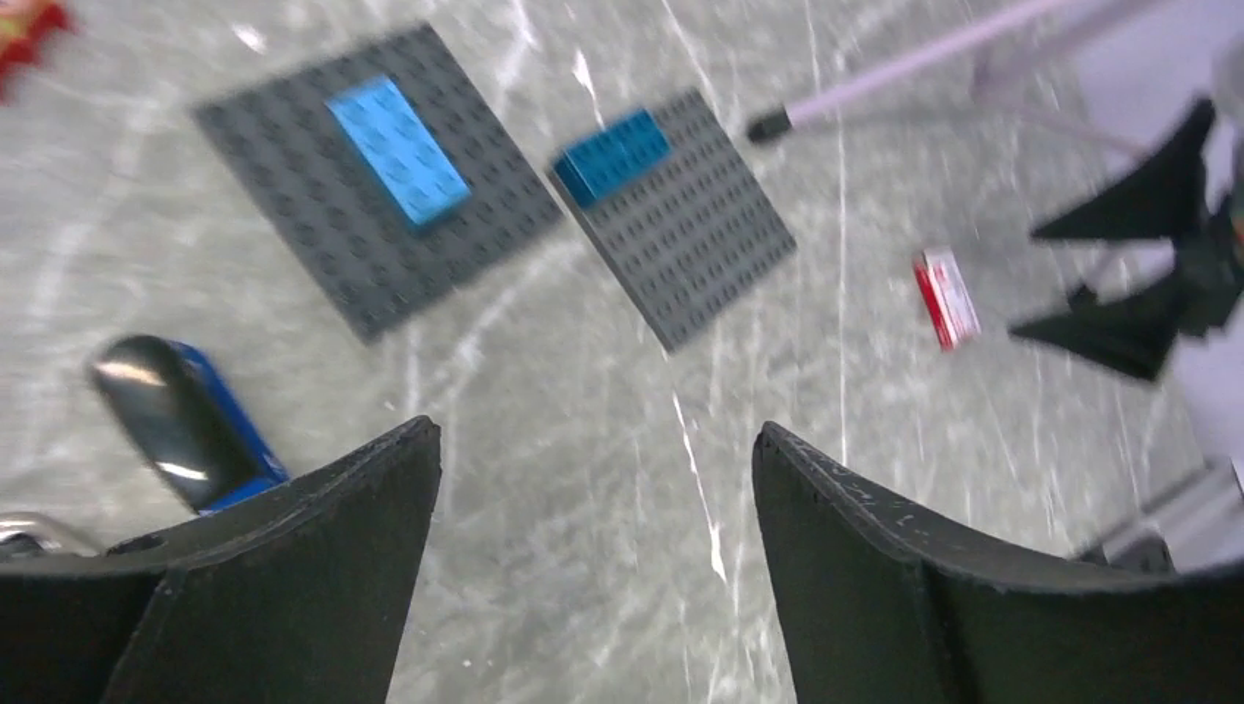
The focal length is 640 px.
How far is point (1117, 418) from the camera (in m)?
0.585
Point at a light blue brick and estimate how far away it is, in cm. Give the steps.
Location: (382, 125)
Endpoints: (355, 88), (445, 214)
Apparent size = sqrt((445 - 355)**2 + (214 - 88)**2) = 155 px
Actual size ~ 6.9 cm
Depth = focal length * actual size / apparent size = 640 * 6.9 / 155 = 28.5 cm
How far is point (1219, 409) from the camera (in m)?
0.655
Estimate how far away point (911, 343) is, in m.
0.474
